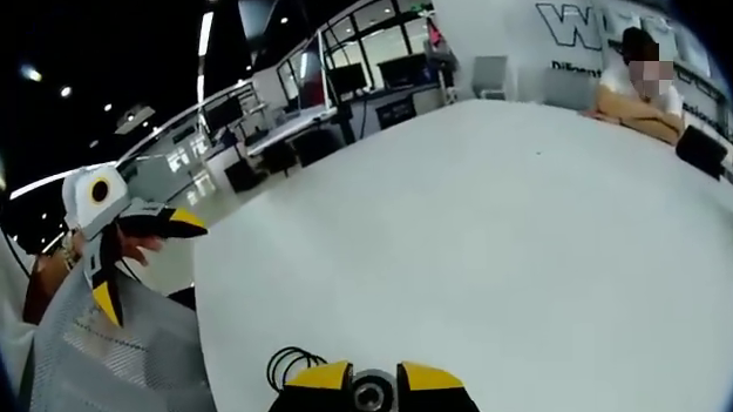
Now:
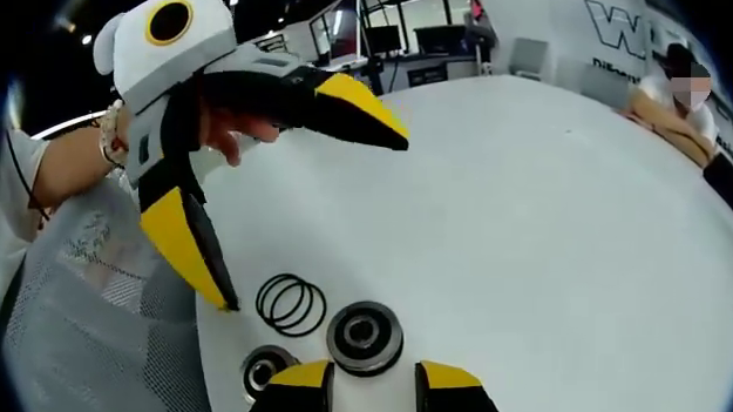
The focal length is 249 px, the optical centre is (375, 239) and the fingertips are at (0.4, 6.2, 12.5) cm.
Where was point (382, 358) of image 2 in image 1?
out of view
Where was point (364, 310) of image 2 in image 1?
[370, 378]
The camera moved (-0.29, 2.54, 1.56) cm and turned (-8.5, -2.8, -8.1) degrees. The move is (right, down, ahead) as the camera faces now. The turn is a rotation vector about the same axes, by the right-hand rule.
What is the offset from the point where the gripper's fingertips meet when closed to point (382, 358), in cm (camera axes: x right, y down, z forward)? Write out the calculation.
Same point in image 1: out of view, so can't triangulate
Depth ≈ 11.9 cm
Right of the camera ≈ 0.4 cm
Down from the camera ≈ 6.2 cm
From the fingertips = (right, down, depth) - fingertips = (0.4, 6.2, 11.9) - (0.4, 6.2, 12.5) = (0.0, 0.0, -0.6) cm
If I closed now, would that point be between the fingertips? yes
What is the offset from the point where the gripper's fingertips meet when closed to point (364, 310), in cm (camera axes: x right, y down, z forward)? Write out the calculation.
Same point in image 1: (370, 378)
Lens distortion: too large to triangulate
Depth ≈ 13.8 cm
Right of the camera ≈ -0.7 cm
Down from the camera ≈ 4.1 cm
From the fingertips = (right, down, depth) - fingertips = (-0.7, 4.1, 13.8) - (0.4, 6.2, 12.5) = (-1.1, -2.1, 1.3) cm
If I closed now, would that point be between the fingertips? no
